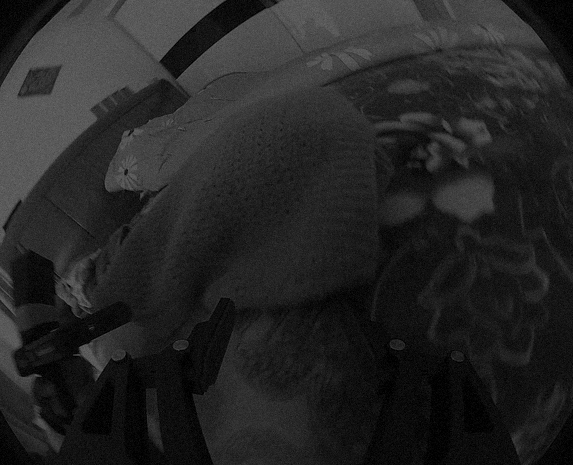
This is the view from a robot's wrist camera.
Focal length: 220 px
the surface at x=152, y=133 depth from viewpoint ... 77 cm
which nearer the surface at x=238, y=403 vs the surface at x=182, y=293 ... The surface at x=238, y=403
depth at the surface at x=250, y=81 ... 97 cm
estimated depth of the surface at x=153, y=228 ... 17 cm
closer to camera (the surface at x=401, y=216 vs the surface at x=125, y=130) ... The surface at x=401, y=216
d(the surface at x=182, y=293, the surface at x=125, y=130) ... 126 cm
